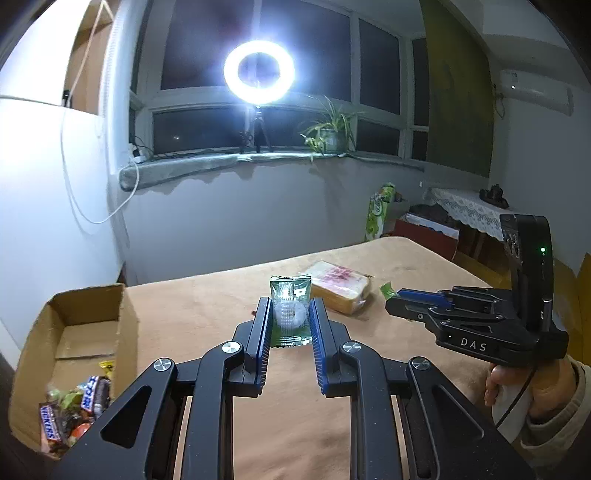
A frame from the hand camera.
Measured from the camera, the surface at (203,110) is 122.5 centimeters away.
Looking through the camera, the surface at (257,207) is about 83.7 centimeters away.
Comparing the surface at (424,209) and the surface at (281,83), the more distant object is the surface at (424,209).
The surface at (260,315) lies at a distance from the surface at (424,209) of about 131.4 centimeters.
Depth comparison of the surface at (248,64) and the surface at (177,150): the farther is the surface at (177,150).
